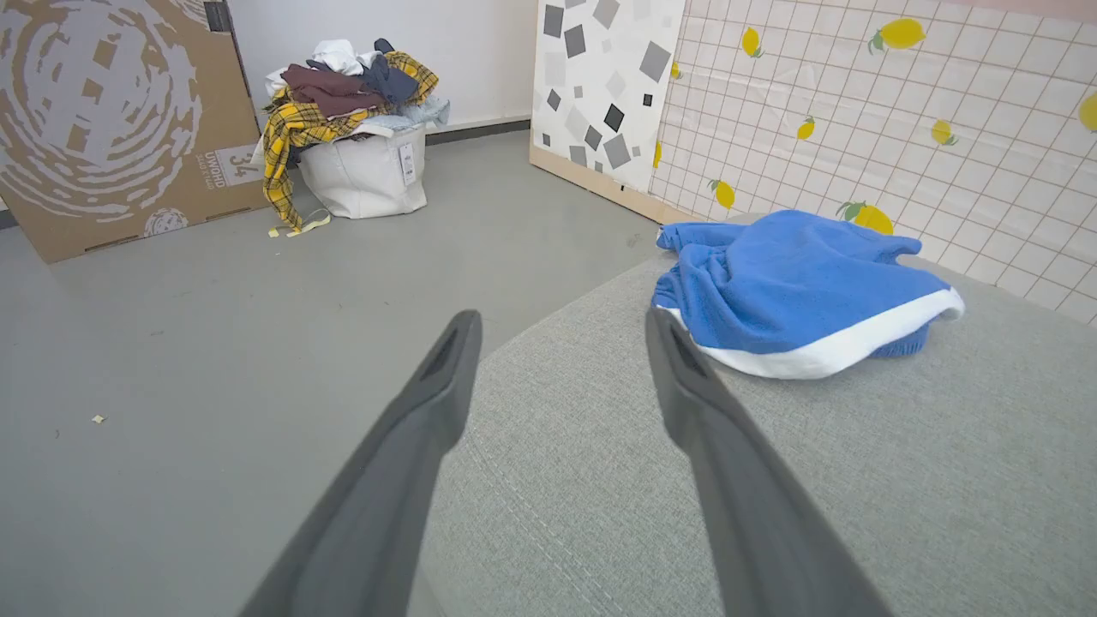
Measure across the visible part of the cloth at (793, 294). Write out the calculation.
Physical size: about 20.4 cm
Opposite edges: (654, 294), (958, 294)
Size in pixels = 958 - 654 = 304 px
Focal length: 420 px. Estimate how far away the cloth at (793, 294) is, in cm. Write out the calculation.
Depth = focal length * physical size / size in pixels = 420 * 20.4 / 304 = 28.2 cm
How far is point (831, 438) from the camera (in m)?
0.243
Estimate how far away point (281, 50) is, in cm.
129.8
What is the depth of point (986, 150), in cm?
69.2
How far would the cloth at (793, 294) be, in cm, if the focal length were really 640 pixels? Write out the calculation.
Depth = focal length * physical size / size in pixels = 640 * 20.4 / 304 = 42.9 cm
